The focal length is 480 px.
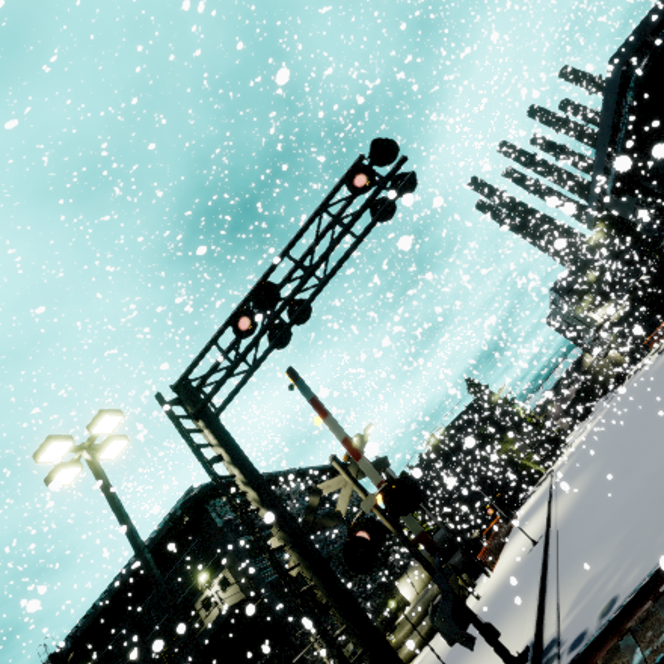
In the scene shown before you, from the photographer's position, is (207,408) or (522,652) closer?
(522,652)

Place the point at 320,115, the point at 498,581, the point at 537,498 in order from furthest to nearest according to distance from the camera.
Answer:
the point at 537,498 → the point at 498,581 → the point at 320,115

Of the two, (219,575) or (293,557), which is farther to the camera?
(219,575)

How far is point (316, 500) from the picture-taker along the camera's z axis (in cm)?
1101

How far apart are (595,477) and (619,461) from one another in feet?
9.58

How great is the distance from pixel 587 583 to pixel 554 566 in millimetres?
4454

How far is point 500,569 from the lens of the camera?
2540 centimetres

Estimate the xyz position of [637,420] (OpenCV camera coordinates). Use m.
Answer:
(15.05, 4.18, 24.92)

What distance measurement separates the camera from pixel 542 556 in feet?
55.7

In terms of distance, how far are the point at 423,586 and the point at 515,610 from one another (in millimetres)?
25663

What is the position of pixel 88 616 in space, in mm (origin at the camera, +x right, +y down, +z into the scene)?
(-14661, 16734, 30877)

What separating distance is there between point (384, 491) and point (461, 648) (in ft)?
33.4

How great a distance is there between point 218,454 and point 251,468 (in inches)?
34.3

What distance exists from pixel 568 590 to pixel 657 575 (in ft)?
19.8

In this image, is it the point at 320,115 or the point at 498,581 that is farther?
the point at 498,581

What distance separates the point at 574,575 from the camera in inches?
504

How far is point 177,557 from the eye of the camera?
30.9 meters

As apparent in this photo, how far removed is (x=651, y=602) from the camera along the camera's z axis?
6925 millimetres

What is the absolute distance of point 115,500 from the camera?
12.1 metres

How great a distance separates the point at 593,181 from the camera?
3391cm

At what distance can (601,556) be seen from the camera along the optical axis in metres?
11.9

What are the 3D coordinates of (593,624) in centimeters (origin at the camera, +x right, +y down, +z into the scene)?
(445, 490, 903)

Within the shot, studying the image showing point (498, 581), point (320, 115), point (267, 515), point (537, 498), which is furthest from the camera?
point (537, 498)
